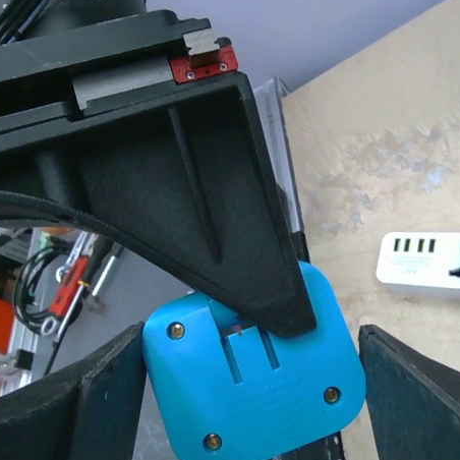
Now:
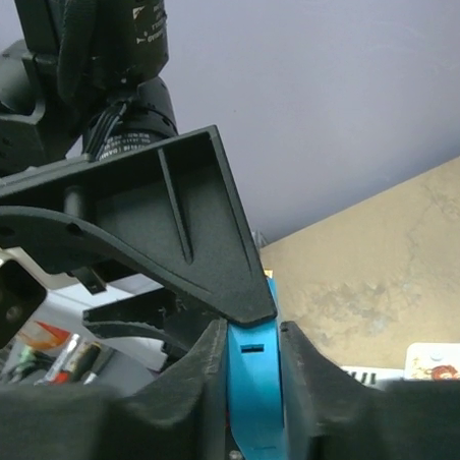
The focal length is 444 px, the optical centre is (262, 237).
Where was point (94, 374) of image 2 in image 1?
[114, 256]
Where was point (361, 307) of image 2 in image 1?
[411, 159]
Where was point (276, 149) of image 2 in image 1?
out of view
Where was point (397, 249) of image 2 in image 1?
[456, 81]
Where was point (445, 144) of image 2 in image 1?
out of view
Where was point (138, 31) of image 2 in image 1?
moved
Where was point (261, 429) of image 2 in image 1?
moved
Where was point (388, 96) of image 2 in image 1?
out of view
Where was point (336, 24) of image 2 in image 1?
out of view
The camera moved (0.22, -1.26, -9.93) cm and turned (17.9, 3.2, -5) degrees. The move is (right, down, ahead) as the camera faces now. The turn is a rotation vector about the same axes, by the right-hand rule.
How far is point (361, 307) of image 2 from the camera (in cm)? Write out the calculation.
Match in image 1: (411, 159)
Lens distortion: small
Without the rotation = (411, 159) rotated by (-17.9, -3.2, 5) degrees = (384, 311)
Shift in x = 384 − 361 = 23 px
Pixels from centre = 384 − 262 = 122 px
Depth = (focal length × move right − pixels from centre × move ahead) ÷ shift = (444 × 0.22 − 122 × (-9.93)) ÷ 23 = (97.68 − (-1211.46)) ÷ 23 = 1309.14 ÷ 23 = 56.9 cm
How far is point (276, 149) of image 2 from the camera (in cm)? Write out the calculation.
Match in image 1: out of view, so can't triangulate
Depth ≈ 67.5 cm
